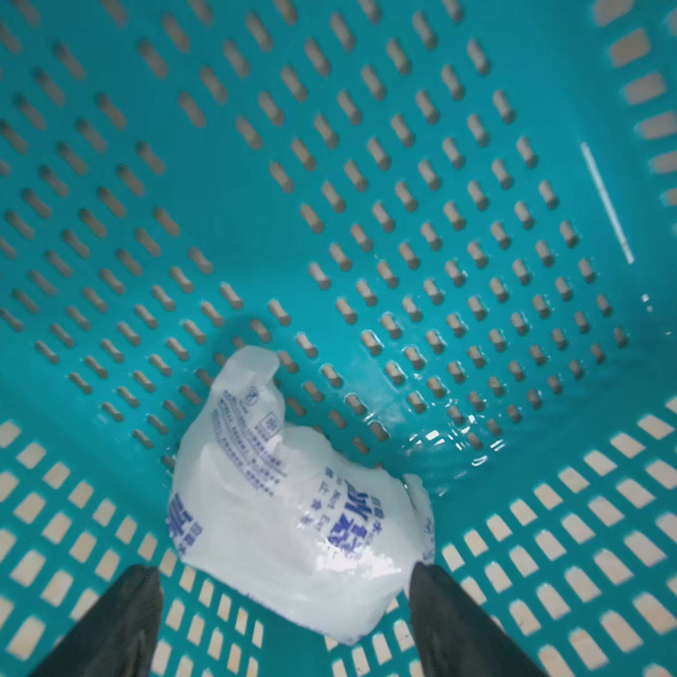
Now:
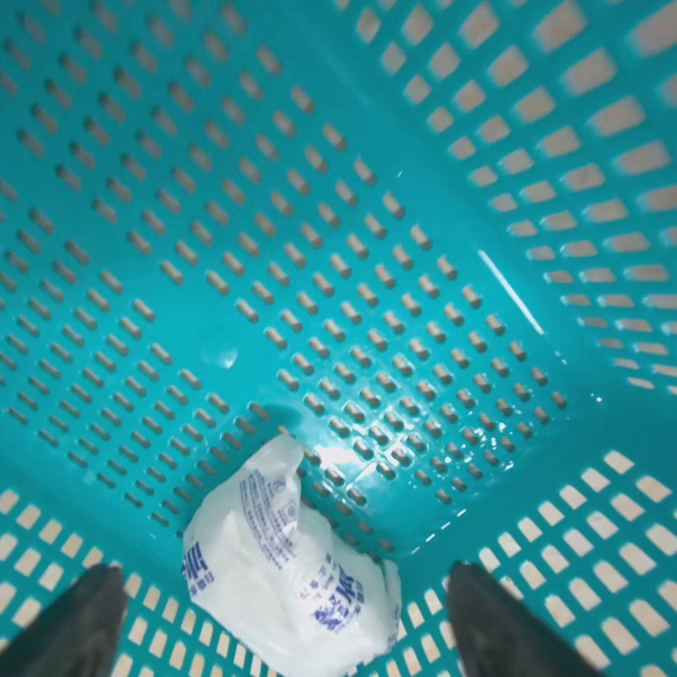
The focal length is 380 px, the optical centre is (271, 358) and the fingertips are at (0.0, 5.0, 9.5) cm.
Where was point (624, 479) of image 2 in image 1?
out of view
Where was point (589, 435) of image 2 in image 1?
[650, 376]
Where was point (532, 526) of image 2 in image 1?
[577, 476]
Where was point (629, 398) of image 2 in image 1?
out of view
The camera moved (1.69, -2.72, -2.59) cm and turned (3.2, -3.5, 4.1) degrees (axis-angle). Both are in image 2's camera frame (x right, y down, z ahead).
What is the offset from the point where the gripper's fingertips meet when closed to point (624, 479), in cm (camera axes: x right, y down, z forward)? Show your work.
Match in image 1: out of view, so can't triangulate
Depth by eye ≈ 14.4 cm
Right of the camera ≈ 13.4 cm
Down from the camera ≈ 4.3 cm
Offset = (right, down, depth) - fingertips = (13.4, 4.3, 14.4) - (0.0, 5.0, 9.5) = (13.4, -0.7, 4.9) cm
Would the fingertips close on that exact spot? no
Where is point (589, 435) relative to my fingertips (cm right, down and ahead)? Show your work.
Match in image 1: (650, 376)
Lens distortion: small
Corrected for the turn = (650, 376) rotated by (-3.2, 3.5, -4.1) degrees = (701, 369)
Disparity in x = 701 - 589 = 112 px
Pixels from centre = 701 - 271 = 430 px
Depth = (focal length × move right - pixels from centre × move ahead) / disparity = (380 × 1.69 - 430 × (-2.59)) / 112 = (642.2 - (-1113.7)) / 112 = 1755.9 / 112 = 15.7 cm
Right of the camera ≈ 13.2 cm
Down from the camera ≈ 2.9 cm
Offset = (right, down, depth) - fingertips = (13.2, 2.9, 15.7) - (0.0, 5.0, 9.5) = (13.2, -2.1, 6.2) cm
Would the fingertips close on that exact spot? no
